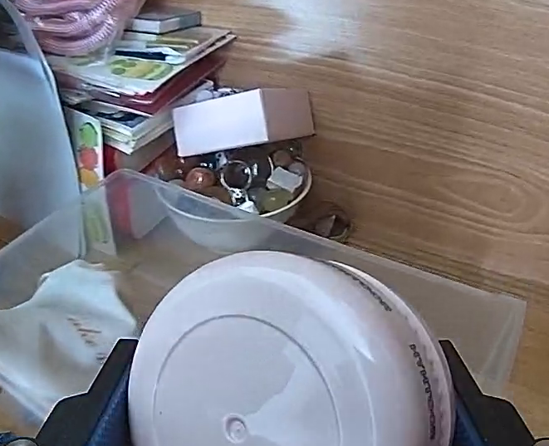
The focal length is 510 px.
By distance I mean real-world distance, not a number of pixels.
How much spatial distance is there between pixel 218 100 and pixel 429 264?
196 mm

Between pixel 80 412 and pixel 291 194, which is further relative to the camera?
pixel 291 194

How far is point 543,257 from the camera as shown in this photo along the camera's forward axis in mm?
341

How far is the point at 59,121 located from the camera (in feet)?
1.015

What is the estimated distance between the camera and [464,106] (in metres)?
0.318

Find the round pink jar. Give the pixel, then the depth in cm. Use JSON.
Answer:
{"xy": [289, 419], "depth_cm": 7.6}

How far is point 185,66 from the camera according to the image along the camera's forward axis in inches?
12.48

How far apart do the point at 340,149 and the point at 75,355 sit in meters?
0.244

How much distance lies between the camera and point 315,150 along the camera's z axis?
38.7 cm

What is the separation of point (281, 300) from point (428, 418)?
30 mm

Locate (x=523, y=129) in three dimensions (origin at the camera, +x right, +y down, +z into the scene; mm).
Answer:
(164, -61, 306)

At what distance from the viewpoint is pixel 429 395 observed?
0.074 m

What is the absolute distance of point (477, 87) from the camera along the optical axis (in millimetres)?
307

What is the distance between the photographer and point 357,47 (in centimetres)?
33.2

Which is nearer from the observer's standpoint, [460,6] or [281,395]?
[281,395]

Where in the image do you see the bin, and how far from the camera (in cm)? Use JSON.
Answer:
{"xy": [471, 321], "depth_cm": 24.6}

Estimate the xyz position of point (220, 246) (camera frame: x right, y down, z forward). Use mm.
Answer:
(-35, 15, 334)

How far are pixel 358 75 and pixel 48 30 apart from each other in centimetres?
21.8

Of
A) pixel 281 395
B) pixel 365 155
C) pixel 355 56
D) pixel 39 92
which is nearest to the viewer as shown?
pixel 281 395
